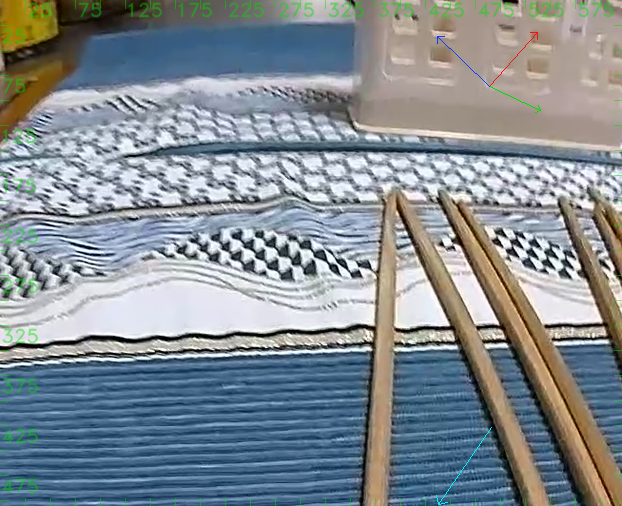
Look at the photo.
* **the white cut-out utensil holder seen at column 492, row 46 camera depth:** 33.4cm
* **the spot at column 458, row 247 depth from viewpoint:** 26.5cm
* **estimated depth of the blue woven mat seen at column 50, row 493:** 15.3cm
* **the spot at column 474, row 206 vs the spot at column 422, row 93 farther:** the spot at column 422, row 93
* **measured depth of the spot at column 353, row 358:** 20.3cm
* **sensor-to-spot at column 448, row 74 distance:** 34.5cm
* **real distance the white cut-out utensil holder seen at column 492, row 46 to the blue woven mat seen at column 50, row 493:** 32.7cm
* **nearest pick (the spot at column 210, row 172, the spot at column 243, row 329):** the spot at column 243, row 329
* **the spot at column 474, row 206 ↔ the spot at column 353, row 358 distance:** 13.4cm
